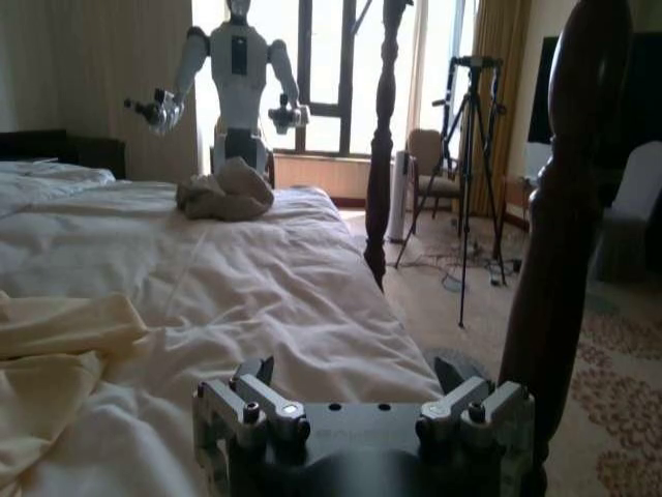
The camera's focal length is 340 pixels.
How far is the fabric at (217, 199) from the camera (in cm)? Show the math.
Physical size ~ 28.7 cm
Edges: (186, 215), (261, 179)
Size in the image = sqrt((261 - 186)**2 + (215 - 179)**2) = 83 px
Distance = focal length * physical size / size in the image = 340 * 28.7 / 83 = 117.6 cm
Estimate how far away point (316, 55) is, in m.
4.455
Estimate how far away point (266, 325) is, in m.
0.544
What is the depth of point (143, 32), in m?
3.030
